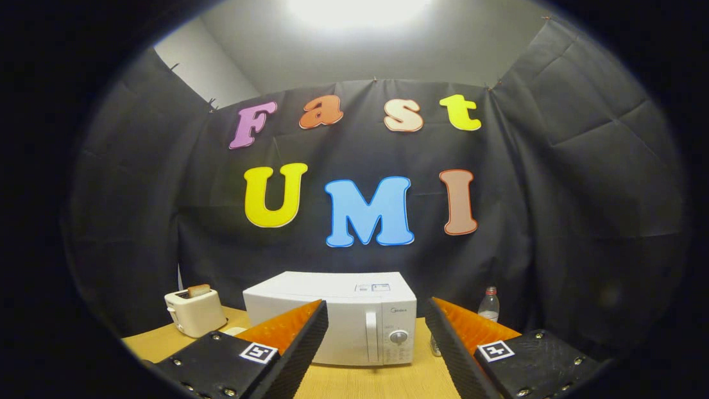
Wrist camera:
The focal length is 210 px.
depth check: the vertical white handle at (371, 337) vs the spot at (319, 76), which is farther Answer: spot at (319, 76)
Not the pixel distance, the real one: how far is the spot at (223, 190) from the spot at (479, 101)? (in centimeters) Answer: 140.8
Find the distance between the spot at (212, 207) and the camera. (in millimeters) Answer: 859
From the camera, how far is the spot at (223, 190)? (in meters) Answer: 0.886
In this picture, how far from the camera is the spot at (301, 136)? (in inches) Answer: 37.2
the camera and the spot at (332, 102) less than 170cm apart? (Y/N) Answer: Y.
